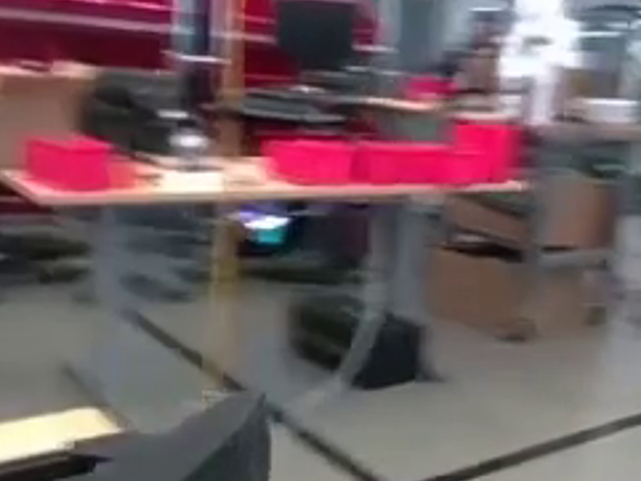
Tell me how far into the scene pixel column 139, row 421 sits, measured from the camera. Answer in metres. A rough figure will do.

2.75

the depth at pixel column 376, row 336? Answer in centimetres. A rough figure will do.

308

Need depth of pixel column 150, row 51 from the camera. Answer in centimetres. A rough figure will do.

440

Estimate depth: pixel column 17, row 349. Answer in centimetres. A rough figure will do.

325

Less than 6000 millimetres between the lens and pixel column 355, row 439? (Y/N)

Y

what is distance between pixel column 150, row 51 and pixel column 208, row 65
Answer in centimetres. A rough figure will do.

29

